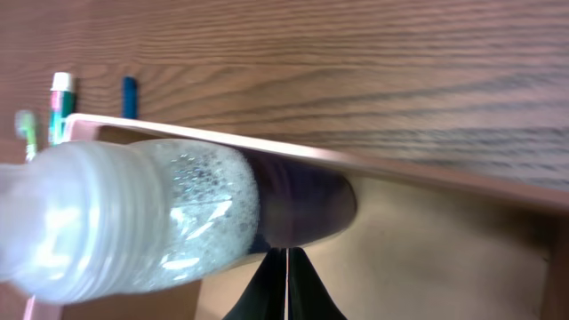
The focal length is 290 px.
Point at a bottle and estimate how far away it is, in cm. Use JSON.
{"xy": [131, 218], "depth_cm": 7.2}
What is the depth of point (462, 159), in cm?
13.8
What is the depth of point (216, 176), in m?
0.082
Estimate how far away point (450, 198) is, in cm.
13.7
